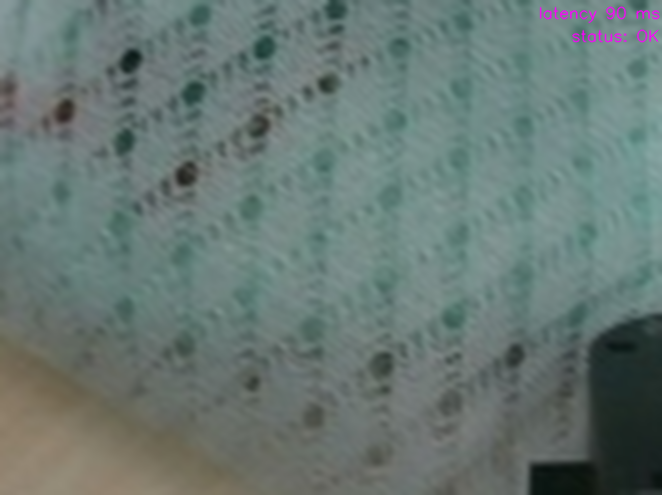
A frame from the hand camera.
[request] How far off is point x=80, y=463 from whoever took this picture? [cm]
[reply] Depth: 15.6 cm.
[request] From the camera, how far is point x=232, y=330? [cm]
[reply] 14.6 cm from the camera.
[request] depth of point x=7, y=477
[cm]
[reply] 15.7 cm, roughly.
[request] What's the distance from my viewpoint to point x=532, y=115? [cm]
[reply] It's about 14.6 cm away.
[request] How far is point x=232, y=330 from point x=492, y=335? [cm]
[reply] Roughly 3.4 cm in a straight line.
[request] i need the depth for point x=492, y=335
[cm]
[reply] Roughly 13.8 cm.
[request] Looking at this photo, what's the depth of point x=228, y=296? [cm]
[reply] Roughly 14.6 cm.
